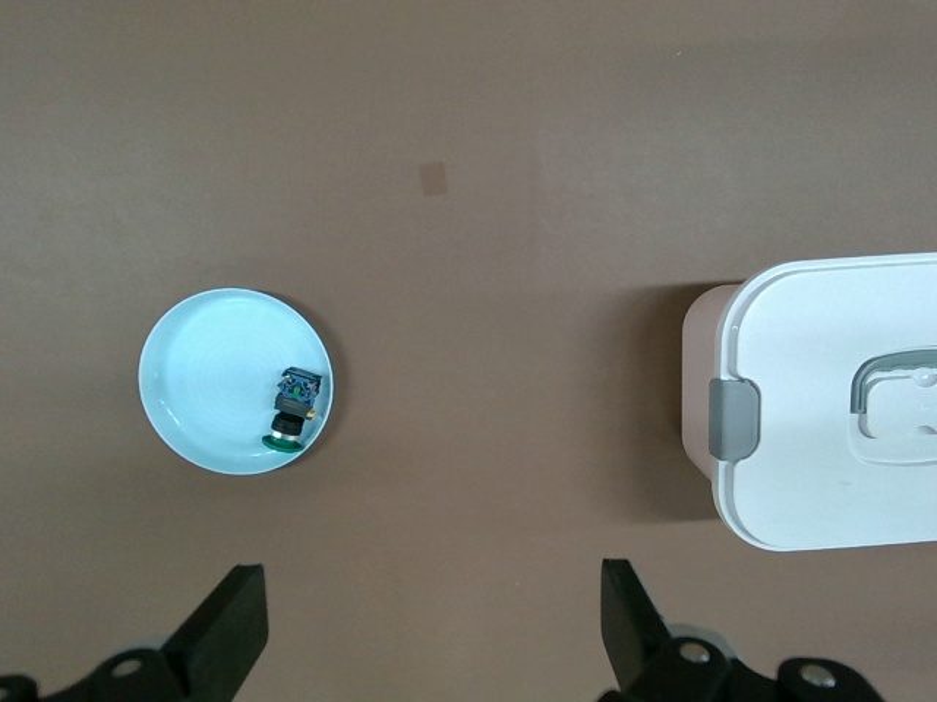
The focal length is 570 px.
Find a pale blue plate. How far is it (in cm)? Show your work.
Pixel: (215, 354)
Opposite edges: (139, 381), (331, 381)
Size in pixels = 331 - 139 = 192 px
Real size ≈ 18.4 cm
Distance = focal length * real size / size in pixels = 570 * 18.4 / 192 = 54.6 cm
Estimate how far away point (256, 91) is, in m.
0.528
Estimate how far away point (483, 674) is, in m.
0.631
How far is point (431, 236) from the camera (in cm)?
55.6
